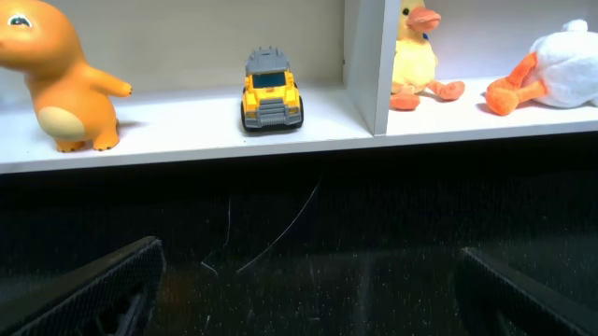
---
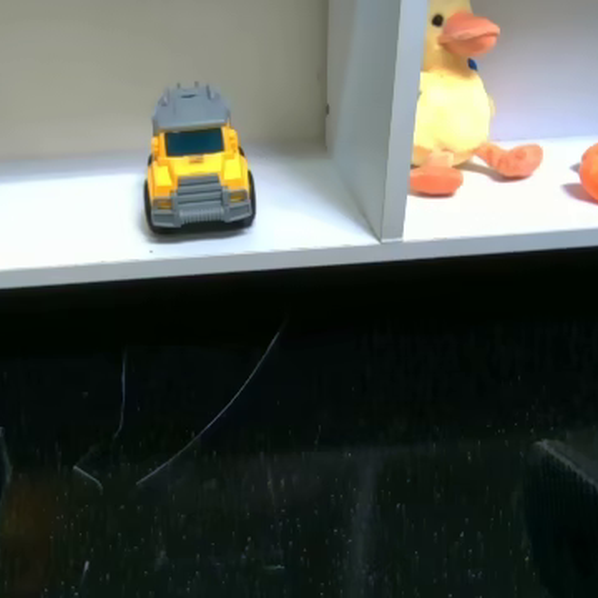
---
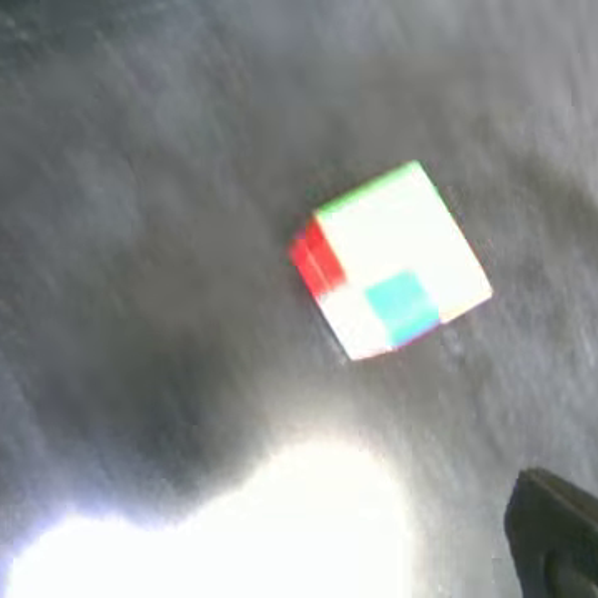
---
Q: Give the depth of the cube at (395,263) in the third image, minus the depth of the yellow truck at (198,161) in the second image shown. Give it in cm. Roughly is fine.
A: -9cm
